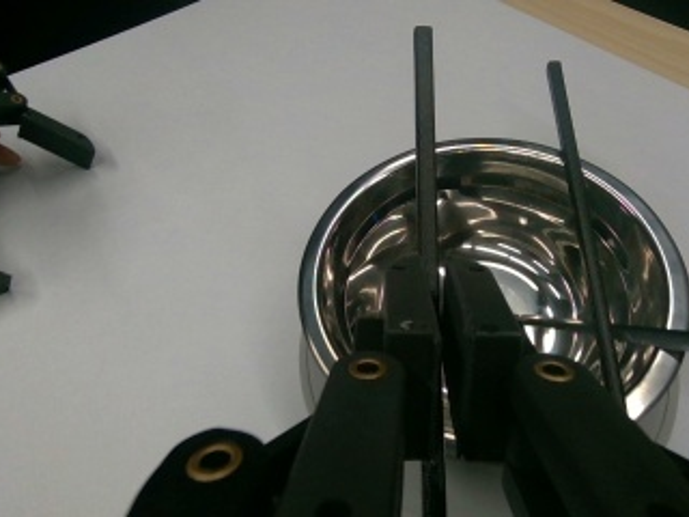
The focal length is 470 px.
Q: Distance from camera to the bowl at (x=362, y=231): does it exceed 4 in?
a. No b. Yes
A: b.
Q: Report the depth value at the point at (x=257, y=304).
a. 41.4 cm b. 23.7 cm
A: b.
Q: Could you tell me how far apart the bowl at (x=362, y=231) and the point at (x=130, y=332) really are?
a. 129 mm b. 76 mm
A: a.
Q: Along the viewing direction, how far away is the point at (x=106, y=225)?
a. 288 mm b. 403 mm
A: a.
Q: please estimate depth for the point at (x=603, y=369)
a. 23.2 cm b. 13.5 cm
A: b.
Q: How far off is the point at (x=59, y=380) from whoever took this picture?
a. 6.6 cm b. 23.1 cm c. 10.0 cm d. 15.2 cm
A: b.
